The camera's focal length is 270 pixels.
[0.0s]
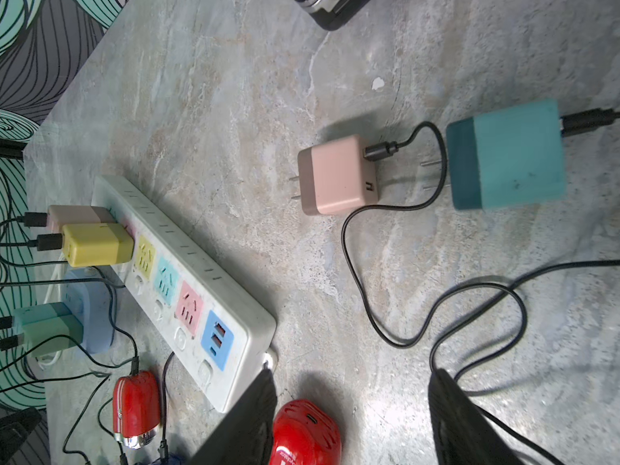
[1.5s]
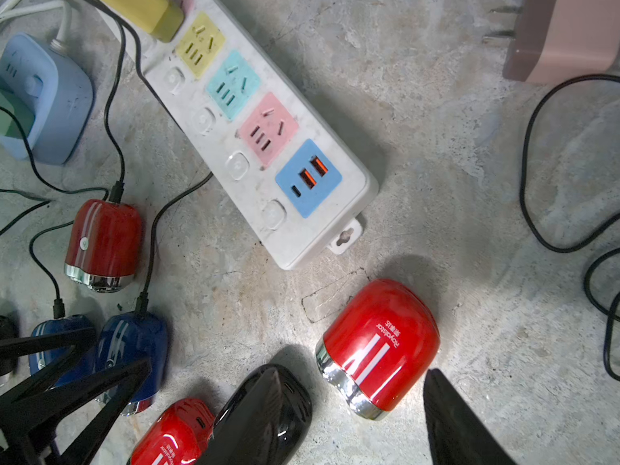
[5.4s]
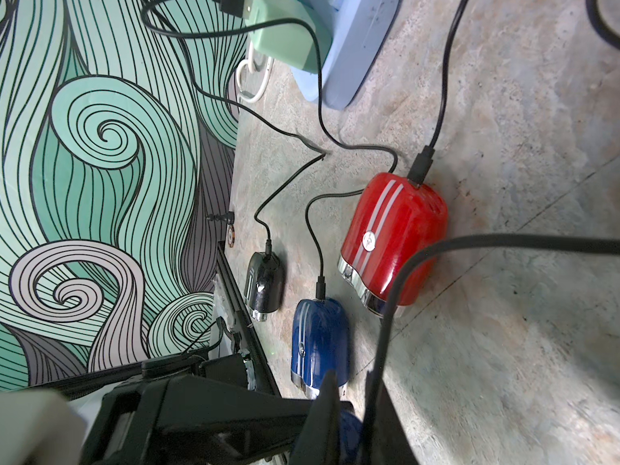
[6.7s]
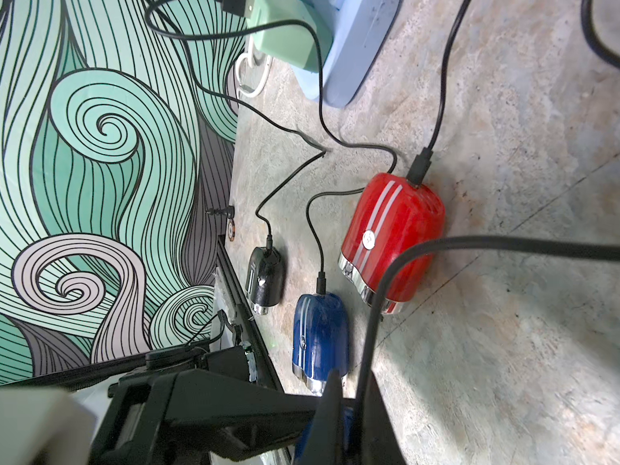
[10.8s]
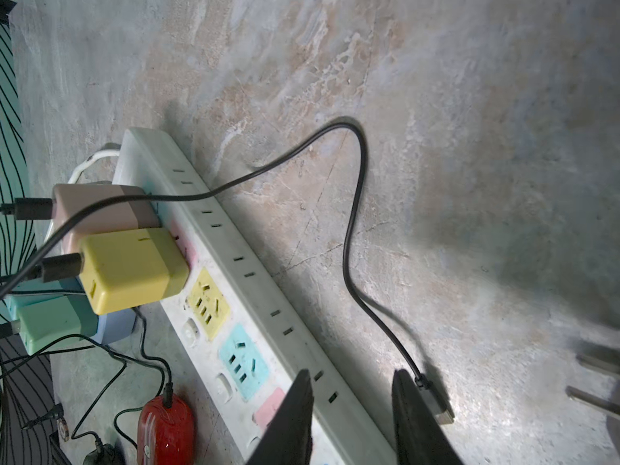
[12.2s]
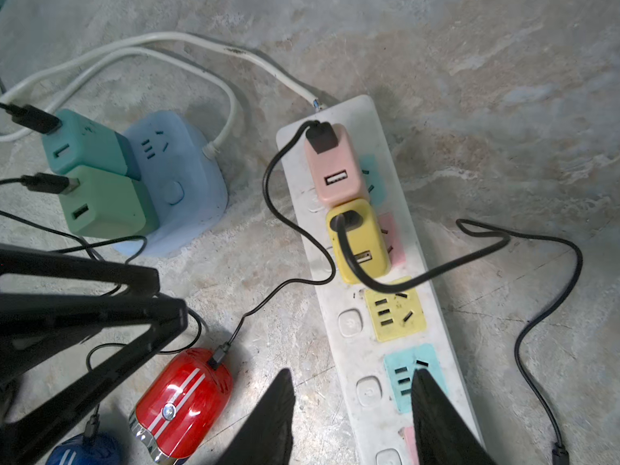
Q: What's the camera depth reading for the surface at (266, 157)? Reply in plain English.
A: The surface at (266, 157) sits about 241 mm away.
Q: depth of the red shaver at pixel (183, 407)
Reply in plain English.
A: It's about 213 mm away.
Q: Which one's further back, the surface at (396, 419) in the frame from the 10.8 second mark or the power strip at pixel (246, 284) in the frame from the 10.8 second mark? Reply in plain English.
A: That's the power strip at pixel (246, 284) in the frame from the 10.8 second mark.
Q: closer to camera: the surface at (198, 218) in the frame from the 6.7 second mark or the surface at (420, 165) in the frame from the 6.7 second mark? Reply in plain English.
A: The surface at (420, 165) in the frame from the 6.7 second mark is nearer.
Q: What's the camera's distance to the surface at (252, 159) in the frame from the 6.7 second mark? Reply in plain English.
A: Roughly 424 mm.
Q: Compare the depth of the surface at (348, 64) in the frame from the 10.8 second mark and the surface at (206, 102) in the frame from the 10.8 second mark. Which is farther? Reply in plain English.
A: Farther: the surface at (206, 102) in the frame from the 10.8 second mark
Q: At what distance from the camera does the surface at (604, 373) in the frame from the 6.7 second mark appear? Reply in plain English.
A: 81 mm.
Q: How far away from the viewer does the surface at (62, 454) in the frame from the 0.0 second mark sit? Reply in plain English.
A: 559 mm from the camera.
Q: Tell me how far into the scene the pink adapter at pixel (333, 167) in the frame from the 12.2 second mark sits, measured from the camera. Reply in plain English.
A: About 148 mm.
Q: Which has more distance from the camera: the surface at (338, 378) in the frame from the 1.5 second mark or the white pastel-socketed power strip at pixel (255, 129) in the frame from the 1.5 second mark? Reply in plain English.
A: Probably the white pastel-socketed power strip at pixel (255, 129) in the frame from the 1.5 second mark.
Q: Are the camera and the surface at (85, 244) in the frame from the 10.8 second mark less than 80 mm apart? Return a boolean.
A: False
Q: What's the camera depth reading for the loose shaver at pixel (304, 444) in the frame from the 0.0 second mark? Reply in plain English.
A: Roughly 181 mm.
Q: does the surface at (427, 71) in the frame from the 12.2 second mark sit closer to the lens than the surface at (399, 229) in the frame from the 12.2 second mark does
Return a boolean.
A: False
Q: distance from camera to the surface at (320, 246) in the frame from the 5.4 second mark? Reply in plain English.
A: About 243 mm.
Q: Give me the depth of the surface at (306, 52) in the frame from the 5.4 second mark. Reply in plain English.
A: Roughly 179 mm.
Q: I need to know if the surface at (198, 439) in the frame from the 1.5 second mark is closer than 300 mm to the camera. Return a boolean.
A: True
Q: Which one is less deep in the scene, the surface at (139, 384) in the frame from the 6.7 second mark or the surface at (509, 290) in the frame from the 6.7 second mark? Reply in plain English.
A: The closer one is the surface at (509, 290) in the frame from the 6.7 second mark.
